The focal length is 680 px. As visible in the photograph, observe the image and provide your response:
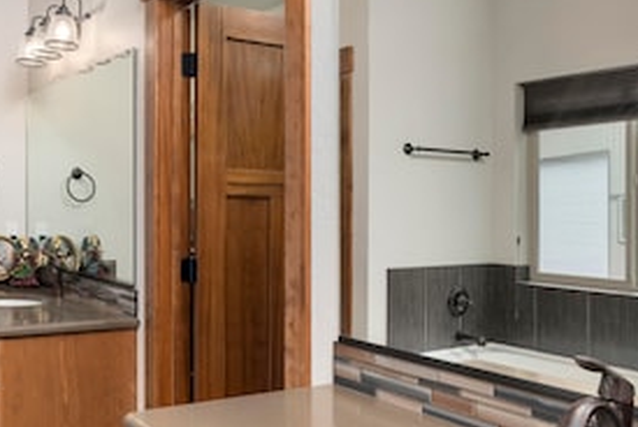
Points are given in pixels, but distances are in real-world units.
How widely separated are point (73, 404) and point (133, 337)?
318 millimetres

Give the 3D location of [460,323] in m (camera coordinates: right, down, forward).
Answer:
(0.27, 0.22, 1.48)

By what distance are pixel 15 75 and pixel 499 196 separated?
9.57 feet

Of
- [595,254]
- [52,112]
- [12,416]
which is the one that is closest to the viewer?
[595,254]

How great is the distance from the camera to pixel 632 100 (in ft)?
4.06

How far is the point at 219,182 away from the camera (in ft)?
8.46

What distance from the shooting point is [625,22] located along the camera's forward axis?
125 cm

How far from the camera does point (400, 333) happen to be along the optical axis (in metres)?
1.58

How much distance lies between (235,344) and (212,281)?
0.29 metres

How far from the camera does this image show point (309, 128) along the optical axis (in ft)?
5.77

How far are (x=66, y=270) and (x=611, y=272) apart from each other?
2.44 meters

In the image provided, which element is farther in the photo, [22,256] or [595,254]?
[22,256]

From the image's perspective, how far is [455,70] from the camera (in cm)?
151

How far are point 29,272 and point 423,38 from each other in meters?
2.38

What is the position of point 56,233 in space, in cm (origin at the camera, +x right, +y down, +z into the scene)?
(-129, 10, 316)

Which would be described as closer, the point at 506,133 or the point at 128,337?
the point at 506,133

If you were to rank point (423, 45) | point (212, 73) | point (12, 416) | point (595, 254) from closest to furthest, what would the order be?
point (595, 254), point (423, 45), point (12, 416), point (212, 73)

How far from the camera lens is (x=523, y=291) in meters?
1.40

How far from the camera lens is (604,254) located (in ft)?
4.17

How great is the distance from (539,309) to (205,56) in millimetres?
1614

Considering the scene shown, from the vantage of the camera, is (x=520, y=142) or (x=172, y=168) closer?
(x=520, y=142)

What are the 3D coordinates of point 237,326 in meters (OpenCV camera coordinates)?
(-0.34, 0.45, 2.72)

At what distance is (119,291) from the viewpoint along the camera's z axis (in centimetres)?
260
